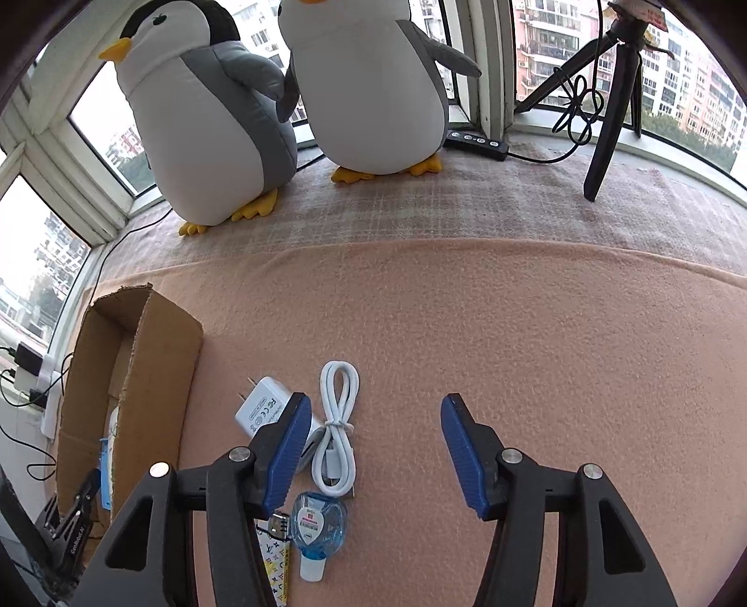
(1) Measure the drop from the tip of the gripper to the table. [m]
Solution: 0.029
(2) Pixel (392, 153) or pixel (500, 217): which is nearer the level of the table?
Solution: pixel (500, 217)
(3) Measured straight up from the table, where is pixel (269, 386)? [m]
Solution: 0.022
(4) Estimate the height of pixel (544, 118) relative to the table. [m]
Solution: 0.020
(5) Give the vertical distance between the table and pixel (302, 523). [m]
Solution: 0.016
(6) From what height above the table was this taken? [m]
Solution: 0.158
